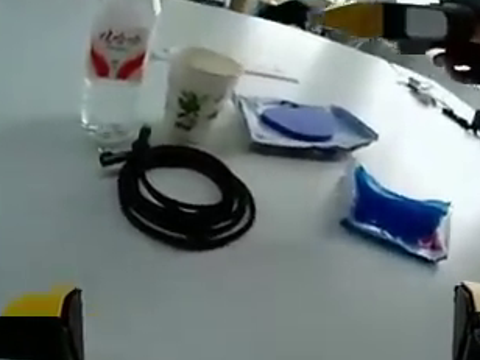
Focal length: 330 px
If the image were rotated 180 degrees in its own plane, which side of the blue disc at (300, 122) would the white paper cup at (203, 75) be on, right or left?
Right.
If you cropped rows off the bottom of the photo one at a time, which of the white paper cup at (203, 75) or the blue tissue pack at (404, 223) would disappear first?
The blue tissue pack.
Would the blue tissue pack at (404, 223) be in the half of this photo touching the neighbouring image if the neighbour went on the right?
Yes.
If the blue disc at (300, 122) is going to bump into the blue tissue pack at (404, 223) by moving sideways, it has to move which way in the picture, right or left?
Right.
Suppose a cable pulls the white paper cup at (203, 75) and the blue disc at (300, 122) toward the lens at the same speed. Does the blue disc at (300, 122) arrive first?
No.
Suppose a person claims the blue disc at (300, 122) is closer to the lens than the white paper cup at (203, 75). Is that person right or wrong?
Wrong.
